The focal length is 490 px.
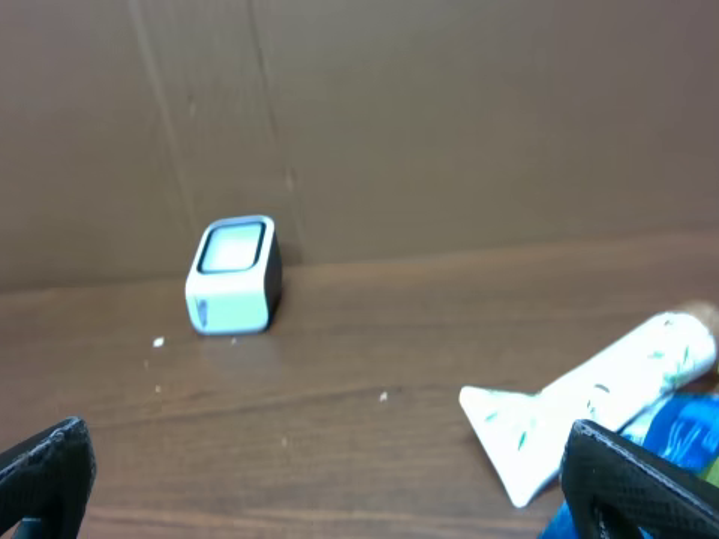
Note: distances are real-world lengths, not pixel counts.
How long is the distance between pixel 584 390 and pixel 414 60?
1.260 ft

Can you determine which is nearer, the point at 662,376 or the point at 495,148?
the point at 662,376

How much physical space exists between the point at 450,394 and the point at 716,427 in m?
0.167

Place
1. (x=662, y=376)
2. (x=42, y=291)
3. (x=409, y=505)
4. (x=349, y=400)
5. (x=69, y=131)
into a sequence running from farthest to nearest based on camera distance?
(x=42, y=291)
(x=69, y=131)
(x=349, y=400)
(x=662, y=376)
(x=409, y=505)

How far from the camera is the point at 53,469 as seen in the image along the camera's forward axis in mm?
79

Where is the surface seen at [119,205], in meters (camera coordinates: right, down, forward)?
(-0.333, -0.088, 0.648)

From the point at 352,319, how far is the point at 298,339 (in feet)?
0.198

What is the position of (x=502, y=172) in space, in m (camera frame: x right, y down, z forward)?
(0.166, -0.113, 0.580)

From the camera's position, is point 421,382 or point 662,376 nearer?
point 662,376

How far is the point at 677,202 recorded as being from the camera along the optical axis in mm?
575

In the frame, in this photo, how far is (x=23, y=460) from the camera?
0.071 m

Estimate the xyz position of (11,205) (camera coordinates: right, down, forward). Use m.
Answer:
(-0.507, -0.093, 0.667)

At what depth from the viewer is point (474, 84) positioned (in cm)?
54.2

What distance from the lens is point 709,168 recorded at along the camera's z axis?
555mm

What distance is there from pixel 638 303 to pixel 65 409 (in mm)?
548

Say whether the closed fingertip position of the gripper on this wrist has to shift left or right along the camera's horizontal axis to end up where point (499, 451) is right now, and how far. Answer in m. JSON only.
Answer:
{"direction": "right", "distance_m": 0.095}

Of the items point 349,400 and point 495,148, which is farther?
point 495,148

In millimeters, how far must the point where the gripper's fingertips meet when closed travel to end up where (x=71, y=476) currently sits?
47

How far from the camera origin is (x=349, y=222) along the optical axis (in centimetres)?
62.5

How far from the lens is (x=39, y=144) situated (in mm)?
622

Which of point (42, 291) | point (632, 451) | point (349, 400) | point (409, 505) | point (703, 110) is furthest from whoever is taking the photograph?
point (42, 291)

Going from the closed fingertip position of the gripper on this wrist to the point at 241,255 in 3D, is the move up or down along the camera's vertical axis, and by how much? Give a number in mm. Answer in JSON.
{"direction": "up", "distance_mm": 50}

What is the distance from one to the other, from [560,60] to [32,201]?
705 millimetres

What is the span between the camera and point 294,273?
634mm

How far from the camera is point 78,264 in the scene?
0.697m

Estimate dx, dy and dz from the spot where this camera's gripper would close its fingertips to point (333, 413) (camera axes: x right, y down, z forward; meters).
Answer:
(-0.015, 0.081, 0.295)

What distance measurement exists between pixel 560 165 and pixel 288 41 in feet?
1.117
